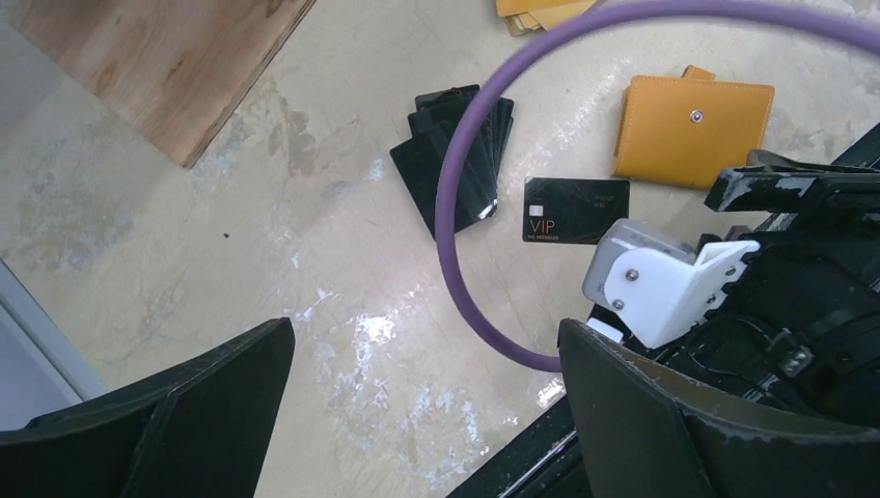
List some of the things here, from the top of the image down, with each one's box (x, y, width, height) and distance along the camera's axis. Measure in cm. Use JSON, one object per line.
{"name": "wooden board", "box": [9, 0, 306, 167], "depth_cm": 39.2}
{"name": "orange leather wallet", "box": [613, 66, 162, 124], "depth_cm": 33.1}
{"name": "black card", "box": [415, 84, 64, 27], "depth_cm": 36.1}
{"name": "black card", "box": [493, 98, 21, 79], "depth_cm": 36.0}
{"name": "black card", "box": [390, 122, 105, 114], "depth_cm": 35.9}
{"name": "black VIP card", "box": [523, 177, 107, 67], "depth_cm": 37.0}

